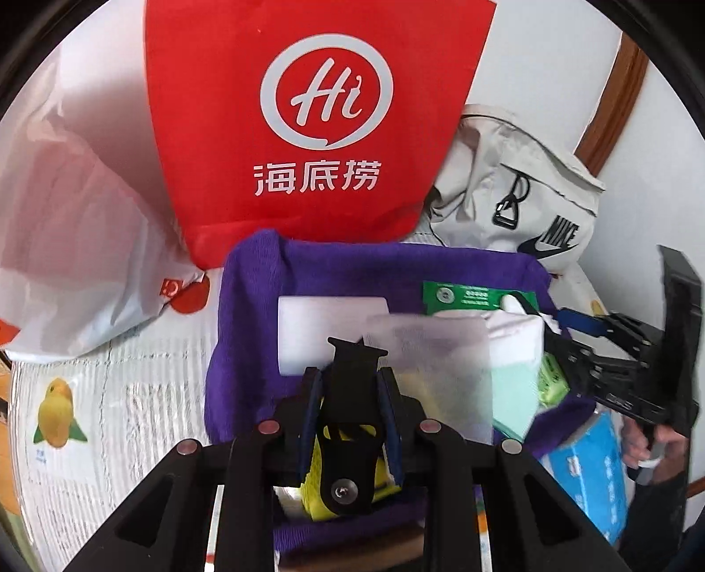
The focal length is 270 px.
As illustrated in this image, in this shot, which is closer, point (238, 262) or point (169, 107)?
point (169, 107)

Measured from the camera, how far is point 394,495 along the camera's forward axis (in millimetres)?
125

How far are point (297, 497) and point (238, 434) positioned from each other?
0.050 meters

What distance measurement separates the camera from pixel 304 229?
225 mm

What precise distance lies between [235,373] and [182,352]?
0.219 ft

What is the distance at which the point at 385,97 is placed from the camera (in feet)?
0.490

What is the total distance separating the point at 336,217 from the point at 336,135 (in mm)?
76

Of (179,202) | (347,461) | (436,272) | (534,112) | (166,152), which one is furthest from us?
(534,112)

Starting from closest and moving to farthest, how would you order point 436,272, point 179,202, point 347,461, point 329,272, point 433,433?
point 433,433, point 347,461, point 179,202, point 329,272, point 436,272

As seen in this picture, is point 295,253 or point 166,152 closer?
point 166,152

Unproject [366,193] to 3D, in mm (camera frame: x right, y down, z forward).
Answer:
(12, -77, 216)

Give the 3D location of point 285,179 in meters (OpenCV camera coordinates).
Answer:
(-0.047, -0.078, 0.182)

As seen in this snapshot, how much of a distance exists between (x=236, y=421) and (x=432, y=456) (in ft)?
0.376

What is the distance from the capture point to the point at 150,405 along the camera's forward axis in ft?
0.473

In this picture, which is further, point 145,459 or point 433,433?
point 145,459

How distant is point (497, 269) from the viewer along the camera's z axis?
0.909ft

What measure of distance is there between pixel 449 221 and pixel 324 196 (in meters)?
0.160

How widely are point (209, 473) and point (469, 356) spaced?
0.545ft

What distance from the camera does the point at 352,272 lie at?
23.3cm

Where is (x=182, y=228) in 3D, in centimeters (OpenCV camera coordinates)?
(-13.7, -4.9, 18.8)

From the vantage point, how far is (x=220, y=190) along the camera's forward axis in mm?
171

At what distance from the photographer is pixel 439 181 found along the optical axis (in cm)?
25.7

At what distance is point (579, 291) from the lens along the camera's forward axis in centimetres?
35.2
